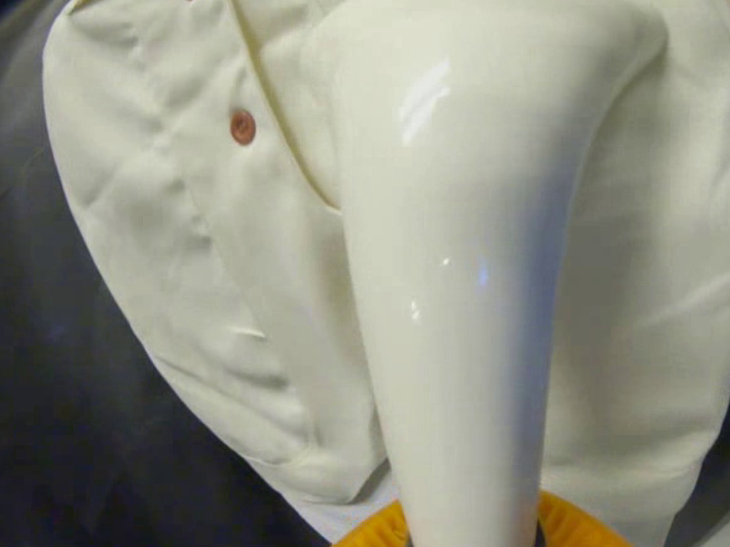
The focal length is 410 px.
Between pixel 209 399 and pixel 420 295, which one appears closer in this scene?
pixel 420 295

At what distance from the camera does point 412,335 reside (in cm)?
7.0

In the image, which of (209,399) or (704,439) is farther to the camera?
(209,399)

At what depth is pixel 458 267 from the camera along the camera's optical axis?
6.5 centimetres

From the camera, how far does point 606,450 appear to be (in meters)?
0.136

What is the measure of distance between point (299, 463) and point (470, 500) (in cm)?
21.6

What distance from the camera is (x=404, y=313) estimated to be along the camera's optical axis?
7.0 centimetres

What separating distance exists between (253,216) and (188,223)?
49 millimetres

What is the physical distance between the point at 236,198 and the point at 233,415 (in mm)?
175

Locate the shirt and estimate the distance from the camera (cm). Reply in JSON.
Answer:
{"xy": [173, 241], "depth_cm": 19.7}

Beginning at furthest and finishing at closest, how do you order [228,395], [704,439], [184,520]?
[184,520]
[228,395]
[704,439]

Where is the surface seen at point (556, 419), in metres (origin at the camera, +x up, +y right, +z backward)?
(-0.066, 0.074, -0.138)

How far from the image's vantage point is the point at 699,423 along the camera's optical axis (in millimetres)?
114

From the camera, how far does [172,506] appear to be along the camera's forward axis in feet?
1.250

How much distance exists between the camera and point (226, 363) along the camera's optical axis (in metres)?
0.225

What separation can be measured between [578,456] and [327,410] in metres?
0.129

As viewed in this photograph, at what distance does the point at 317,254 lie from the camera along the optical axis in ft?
0.510

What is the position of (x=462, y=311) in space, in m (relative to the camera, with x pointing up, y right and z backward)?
(-0.007, 0.016, -0.066)
